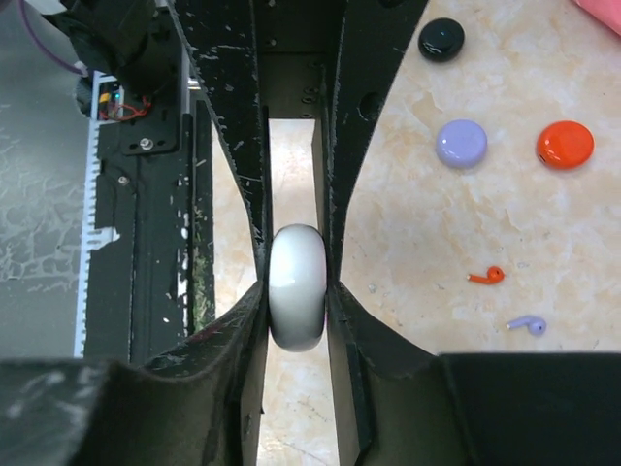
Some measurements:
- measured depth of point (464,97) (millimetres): 406
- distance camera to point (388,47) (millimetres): 102
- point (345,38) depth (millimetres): 99
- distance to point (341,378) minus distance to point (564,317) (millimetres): -256
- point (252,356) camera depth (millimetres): 90
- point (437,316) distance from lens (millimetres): 365
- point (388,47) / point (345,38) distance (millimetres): 12
